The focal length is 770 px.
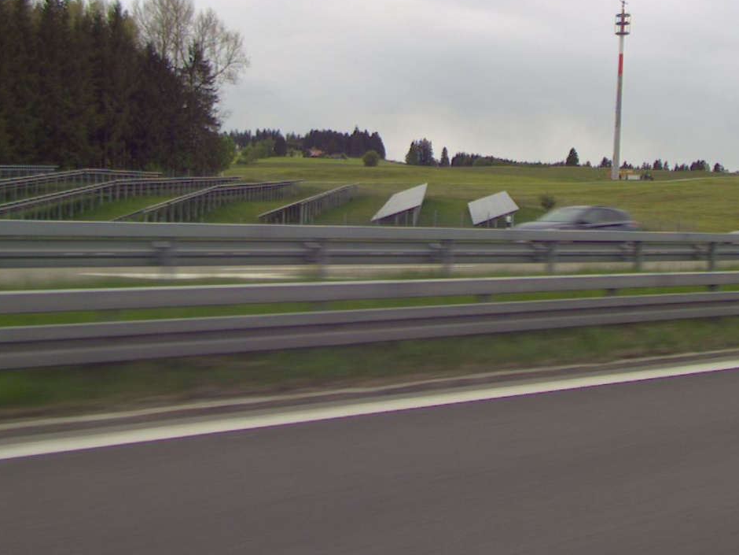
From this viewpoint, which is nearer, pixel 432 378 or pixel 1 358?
pixel 1 358

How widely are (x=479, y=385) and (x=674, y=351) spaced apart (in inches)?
118

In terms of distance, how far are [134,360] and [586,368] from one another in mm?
4617

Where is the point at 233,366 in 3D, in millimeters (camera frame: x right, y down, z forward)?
(-1158, 722, 6631)

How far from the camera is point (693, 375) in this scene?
8.03 metres

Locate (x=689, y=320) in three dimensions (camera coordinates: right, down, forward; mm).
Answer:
(4109, 516, 10010)

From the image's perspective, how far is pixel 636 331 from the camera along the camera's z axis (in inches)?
361

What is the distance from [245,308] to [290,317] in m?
1.01

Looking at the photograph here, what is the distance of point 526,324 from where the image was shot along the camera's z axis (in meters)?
8.35

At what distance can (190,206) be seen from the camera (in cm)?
5728

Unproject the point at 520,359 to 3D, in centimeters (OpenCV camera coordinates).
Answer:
(154, 79, 798)

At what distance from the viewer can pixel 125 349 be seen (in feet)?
20.2

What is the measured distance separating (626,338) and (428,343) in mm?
2701

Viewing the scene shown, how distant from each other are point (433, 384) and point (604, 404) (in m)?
1.53

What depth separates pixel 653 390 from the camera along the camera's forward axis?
285 inches

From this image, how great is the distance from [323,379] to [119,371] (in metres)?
1.74

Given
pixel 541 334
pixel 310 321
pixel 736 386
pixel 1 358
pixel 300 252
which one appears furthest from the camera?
pixel 300 252

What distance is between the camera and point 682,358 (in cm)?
911

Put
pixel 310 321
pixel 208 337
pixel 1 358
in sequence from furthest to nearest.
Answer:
pixel 310 321 → pixel 208 337 → pixel 1 358

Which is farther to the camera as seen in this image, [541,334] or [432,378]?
[541,334]

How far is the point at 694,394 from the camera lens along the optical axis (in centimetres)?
714

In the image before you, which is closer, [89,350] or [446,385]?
[89,350]

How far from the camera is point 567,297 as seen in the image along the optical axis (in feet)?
28.3
